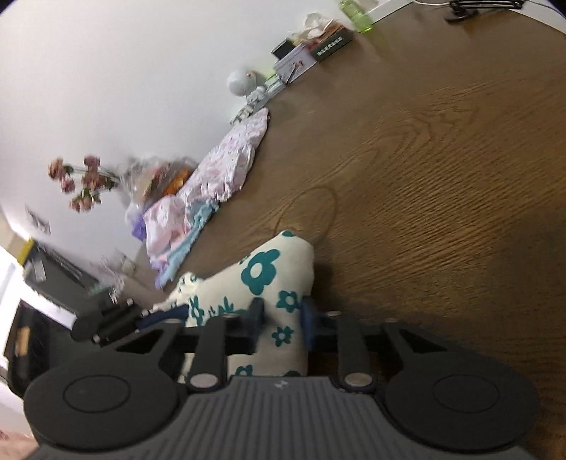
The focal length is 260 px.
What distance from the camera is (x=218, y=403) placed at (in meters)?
0.05

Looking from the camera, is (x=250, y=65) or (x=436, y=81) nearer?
(x=436, y=81)

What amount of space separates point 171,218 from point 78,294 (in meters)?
3.07

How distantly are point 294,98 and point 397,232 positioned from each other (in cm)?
42.3

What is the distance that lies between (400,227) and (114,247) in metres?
2.16

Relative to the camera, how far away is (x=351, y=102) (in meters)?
0.29

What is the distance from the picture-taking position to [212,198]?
437mm

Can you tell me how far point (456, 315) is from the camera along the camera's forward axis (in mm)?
103

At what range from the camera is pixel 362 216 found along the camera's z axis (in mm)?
187

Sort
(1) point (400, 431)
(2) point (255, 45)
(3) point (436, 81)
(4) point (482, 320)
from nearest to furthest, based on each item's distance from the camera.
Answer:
(1) point (400, 431) → (4) point (482, 320) → (3) point (436, 81) → (2) point (255, 45)

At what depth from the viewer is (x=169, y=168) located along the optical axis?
3.020 feet

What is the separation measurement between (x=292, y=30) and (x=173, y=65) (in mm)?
379

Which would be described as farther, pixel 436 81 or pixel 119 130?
pixel 119 130

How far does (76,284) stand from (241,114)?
3112 mm

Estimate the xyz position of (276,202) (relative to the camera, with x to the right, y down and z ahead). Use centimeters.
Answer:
(-0.6, -3.8, 29.8)

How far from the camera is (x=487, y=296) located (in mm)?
95

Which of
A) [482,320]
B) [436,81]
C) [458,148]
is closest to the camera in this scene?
[482,320]

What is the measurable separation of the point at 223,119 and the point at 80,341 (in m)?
0.78

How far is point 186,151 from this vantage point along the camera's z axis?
0.94 m

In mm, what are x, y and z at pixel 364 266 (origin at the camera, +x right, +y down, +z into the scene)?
(53, 20, 163)

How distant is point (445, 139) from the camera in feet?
0.52

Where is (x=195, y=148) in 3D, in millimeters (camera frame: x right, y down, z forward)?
(-327, -330, 924)

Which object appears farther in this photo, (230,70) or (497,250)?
(230,70)
